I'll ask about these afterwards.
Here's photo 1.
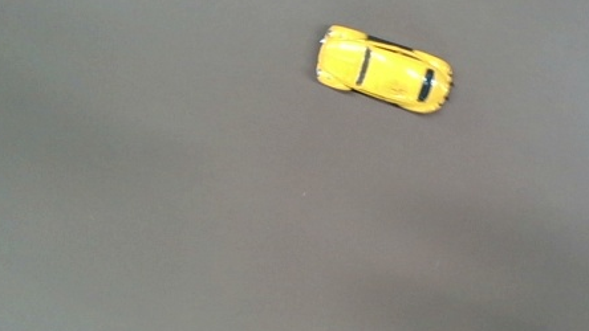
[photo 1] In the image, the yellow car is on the right.
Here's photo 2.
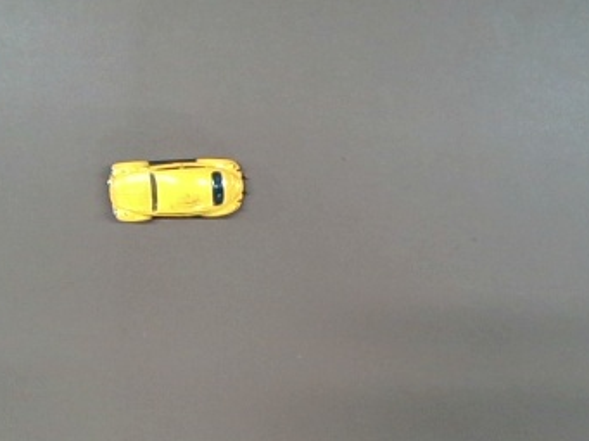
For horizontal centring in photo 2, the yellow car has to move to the right.
